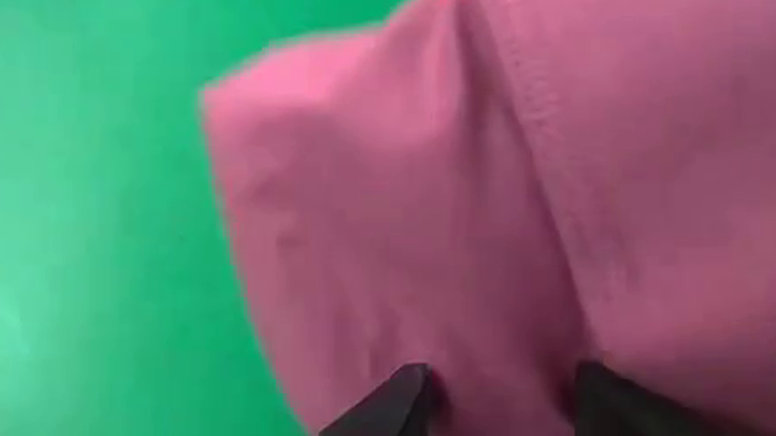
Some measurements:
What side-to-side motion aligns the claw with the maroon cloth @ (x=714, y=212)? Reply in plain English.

The side offset from the fingertips to the maroon cloth @ (x=714, y=212) works out to 3.4 cm right.

